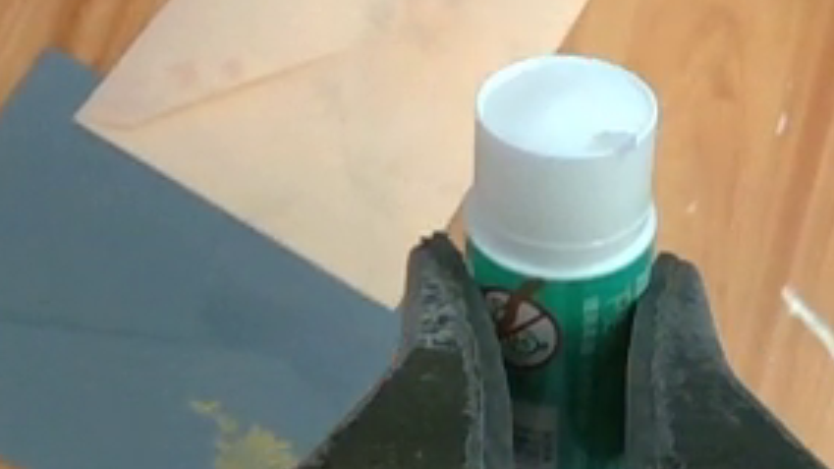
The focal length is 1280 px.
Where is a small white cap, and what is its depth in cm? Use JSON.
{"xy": [564, 104], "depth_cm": 12.0}
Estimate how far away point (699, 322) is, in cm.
12.1
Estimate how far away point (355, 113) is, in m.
0.40
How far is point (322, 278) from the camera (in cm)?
38.3
